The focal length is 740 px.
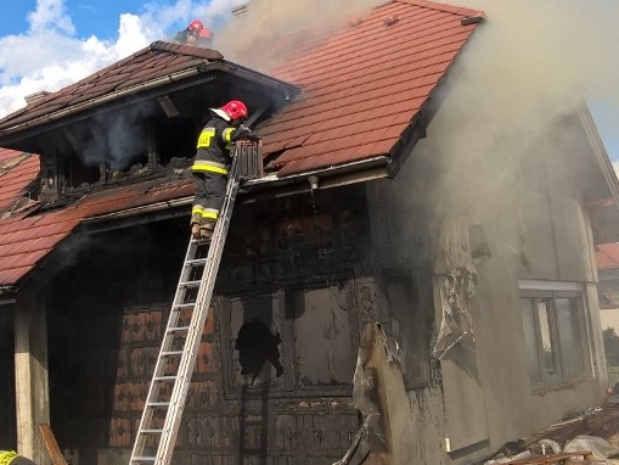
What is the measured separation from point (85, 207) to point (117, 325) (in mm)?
1472

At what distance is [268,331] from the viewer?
296 inches

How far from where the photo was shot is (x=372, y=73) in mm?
8690

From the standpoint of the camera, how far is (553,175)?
12.8 metres

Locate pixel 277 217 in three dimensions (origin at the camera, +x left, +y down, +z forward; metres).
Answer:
(0.32, -0.16, 7.50)

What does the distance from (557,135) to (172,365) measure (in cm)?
751

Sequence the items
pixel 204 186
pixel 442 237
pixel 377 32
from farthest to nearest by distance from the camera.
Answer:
1. pixel 377 32
2. pixel 442 237
3. pixel 204 186

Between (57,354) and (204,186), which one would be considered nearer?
(204,186)

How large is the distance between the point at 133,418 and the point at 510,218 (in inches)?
231

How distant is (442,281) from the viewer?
814 centimetres

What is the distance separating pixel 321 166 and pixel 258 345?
81.2 inches

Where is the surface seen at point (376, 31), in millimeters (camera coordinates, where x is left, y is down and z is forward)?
(-937, -2826, 10376)

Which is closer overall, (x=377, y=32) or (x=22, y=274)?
(x=22, y=274)

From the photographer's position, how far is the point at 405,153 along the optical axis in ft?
22.3

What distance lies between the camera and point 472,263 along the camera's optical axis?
8768 mm

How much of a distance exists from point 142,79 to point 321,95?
207 centimetres

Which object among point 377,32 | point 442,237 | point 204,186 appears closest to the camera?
point 204,186

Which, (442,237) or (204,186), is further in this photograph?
(442,237)

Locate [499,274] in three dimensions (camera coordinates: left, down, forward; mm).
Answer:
(-2543, 561, 9983)

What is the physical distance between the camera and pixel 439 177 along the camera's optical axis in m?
8.44

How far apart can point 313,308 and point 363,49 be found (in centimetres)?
412

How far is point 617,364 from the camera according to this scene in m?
28.4

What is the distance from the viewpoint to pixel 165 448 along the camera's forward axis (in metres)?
5.54
